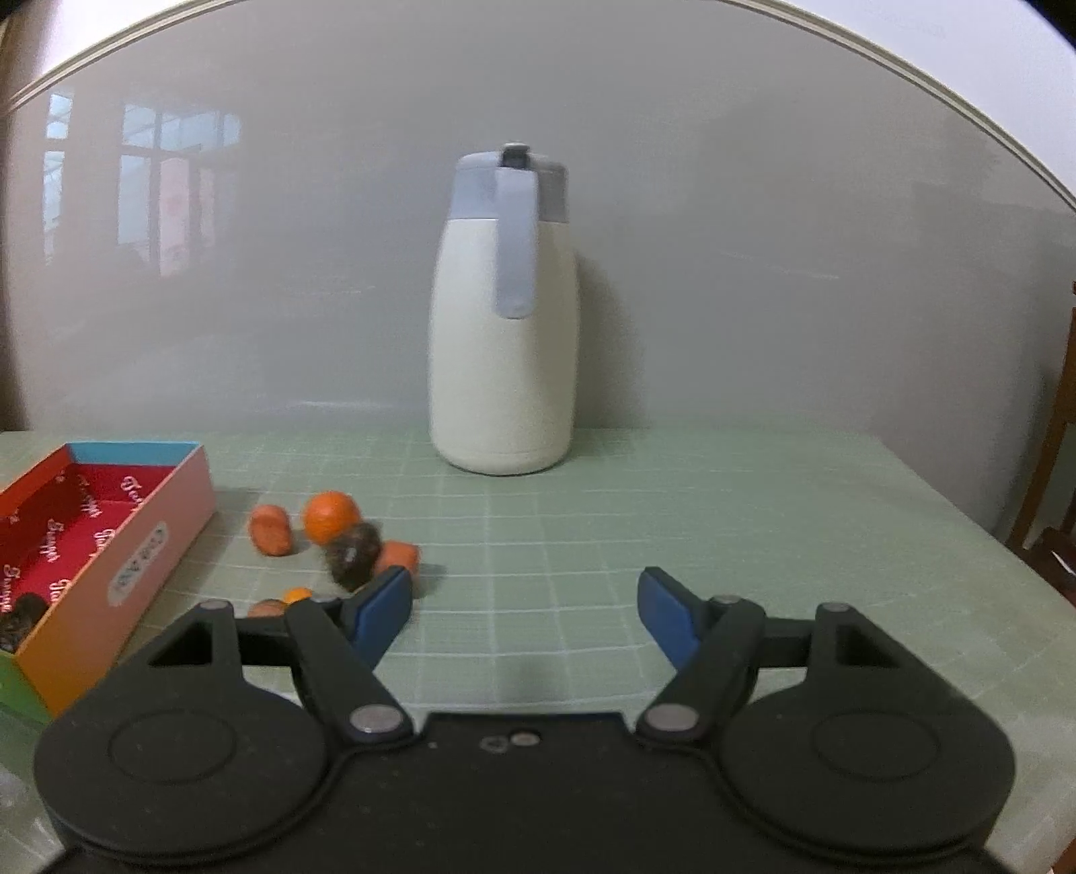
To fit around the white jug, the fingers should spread 12 centimetres.
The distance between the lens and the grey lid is 33 centimetres.
